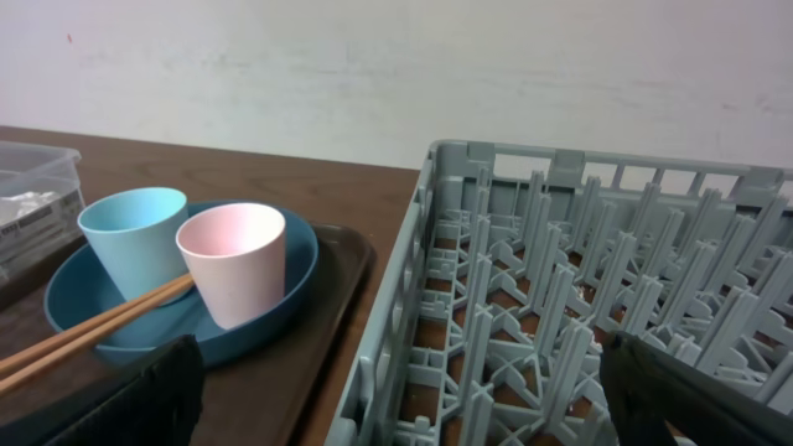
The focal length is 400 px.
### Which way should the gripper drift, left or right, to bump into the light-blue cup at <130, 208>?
Left.

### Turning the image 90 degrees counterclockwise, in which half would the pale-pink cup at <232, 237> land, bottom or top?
Bottom.

